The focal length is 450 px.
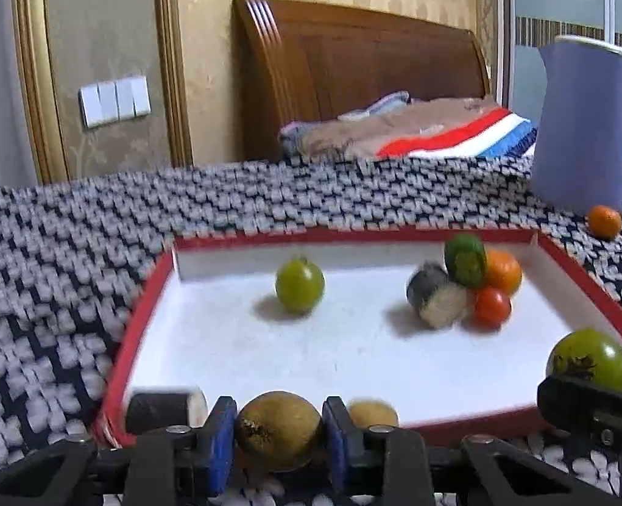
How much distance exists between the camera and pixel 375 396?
24.6 cm

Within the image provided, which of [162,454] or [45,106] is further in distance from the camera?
[45,106]

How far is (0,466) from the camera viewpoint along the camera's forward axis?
0.185 m

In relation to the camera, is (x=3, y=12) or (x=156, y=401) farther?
(x=3, y=12)

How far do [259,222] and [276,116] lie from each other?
844 millimetres

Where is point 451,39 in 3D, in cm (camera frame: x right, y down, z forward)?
(74.2, -112.4, 213.1)

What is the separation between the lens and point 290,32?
1.274m

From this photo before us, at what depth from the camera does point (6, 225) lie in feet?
1.636

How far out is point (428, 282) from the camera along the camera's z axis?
295 millimetres

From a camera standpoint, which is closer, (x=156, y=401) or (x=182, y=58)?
(x=156, y=401)

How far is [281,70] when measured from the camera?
4.066 ft

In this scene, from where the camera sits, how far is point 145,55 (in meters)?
0.981

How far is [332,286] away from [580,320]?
0.196m

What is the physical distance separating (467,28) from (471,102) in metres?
0.922

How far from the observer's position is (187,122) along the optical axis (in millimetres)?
1119

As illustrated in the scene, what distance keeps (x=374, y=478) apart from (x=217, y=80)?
1.274 m

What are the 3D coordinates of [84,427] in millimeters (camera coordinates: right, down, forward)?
(-126, 95, 218)
